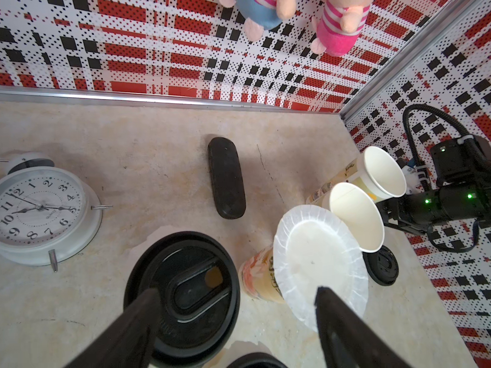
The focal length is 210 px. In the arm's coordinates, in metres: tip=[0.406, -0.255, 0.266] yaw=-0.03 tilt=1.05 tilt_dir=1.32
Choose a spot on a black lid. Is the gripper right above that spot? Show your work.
Black lid: at (185, 266)
Where the gripper would land: (203, 304)
Gap right in the image ≈ -0.017 m
Gap up in the image ≈ 0.024 m
Image right, in the arm's axes = (cos(yaw), sin(yaw)) = (cos(-0.03), sin(-0.03)) = (1.000, -0.030)
Image up, in the arm's axes = (-sin(yaw), cos(yaw)) = (0.030, 1.000)
Move = gap right * image right + gap up * image up = -0.017 * (1.000, -0.030) + 0.024 * (0.030, 1.000) = (-0.016, 0.025) m
New position = tip + move = (0.406, -0.255) + (-0.016, 0.025) = (0.390, -0.230) m
Length of the move = sqrt((-0.016)^2 + 0.025^2) = 0.030 m
Lined up (within 0.02 m)? 0.030 >= 0.02, so no
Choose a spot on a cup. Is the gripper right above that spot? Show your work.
Cup: at (347, 200)
Where the gripper would land: (203, 304)
Gap right in the image ≈ 0.216 m
Gap up in the image ≈ 0.133 m
Image right, in the arm's axes = (cos(yaw), sin(yaw)) = (cos(-0.03), sin(-0.03)) = (1.000, -0.030)
Image up, in the arm's axes = (-sin(yaw), cos(yaw)) = (0.030, 1.000)
Move = gap right * image right + gap up * image up = 0.216 * (1.000, -0.030) + 0.133 * (0.030, 1.000) = (0.220, 0.127) m
New position = tip + move = (0.406, -0.255) + (0.220, 0.127) = (0.626, -0.128) m
Length of the move = sqrt(0.220^2 + 0.127^2) = 0.254 m
Lined up (within 0.02 m)? 0.254 >= 0.02, so no
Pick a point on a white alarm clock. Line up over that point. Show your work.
White alarm clock: at (36, 216)
Where the gripper would land: (203, 304)
Gap right in the image ≈ -0.183 m
Gap up in the image ≈ 0.090 m
Image right, in the arm's axes = (cos(yaw), sin(yaw)) = (cos(-0.03), sin(-0.03)) = (1.000, -0.030)
Image up, in the arm's axes = (-sin(yaw), cos(yaw)) = (0.030, 1.000)
Move = gap right * image right + gap up * image up = -0.183 * (1.000, -0.030) + 0.090 * (0.030, 1.000) = (-0.180, 0.095) m
New position = tip + move = (0.406, -0.255) + (-0.180, 0.095) = (0.226, -0.160) m
Length of the move = sqrt((-0.180)^2 + 0.095^2) = 0.204 m
Lined up already (within 0.02 m)? 0.204 >= 0.02, so no
